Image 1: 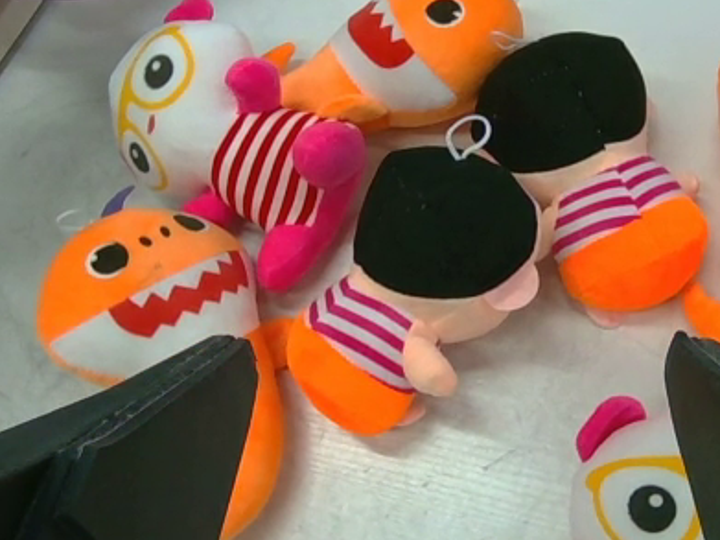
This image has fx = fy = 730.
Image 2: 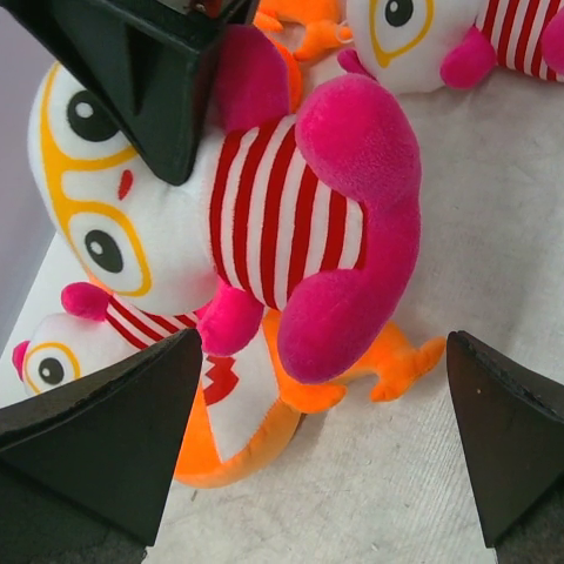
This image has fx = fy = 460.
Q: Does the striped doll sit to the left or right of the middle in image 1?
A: Right.
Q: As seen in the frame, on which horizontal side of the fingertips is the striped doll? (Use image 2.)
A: Right.
